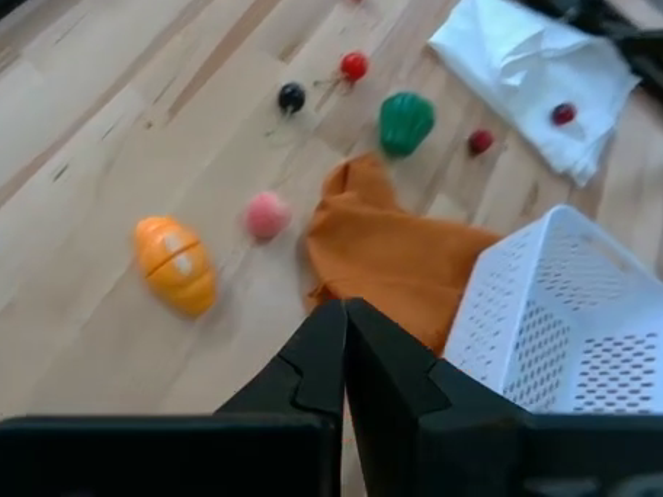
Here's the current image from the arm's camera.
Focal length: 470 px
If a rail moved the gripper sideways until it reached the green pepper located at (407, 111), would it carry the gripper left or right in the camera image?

right

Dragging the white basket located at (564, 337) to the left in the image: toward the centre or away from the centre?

toward the centre

